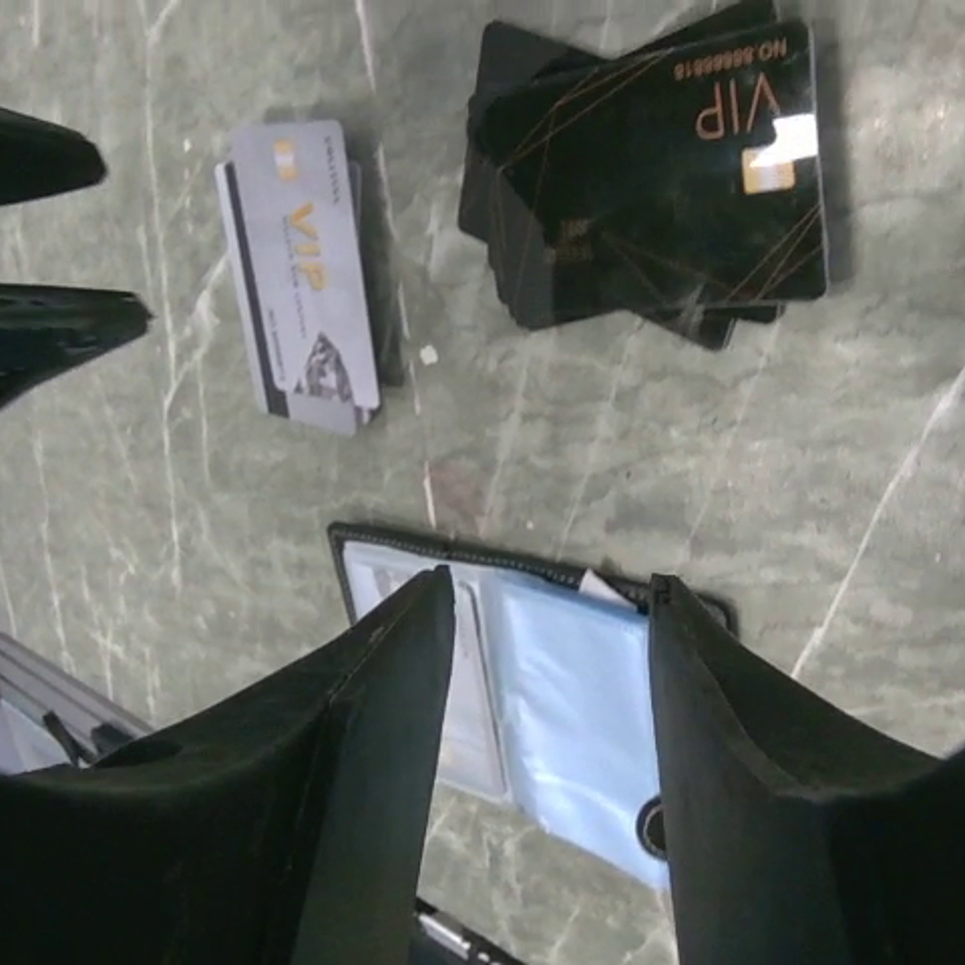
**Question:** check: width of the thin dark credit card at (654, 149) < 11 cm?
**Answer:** yes

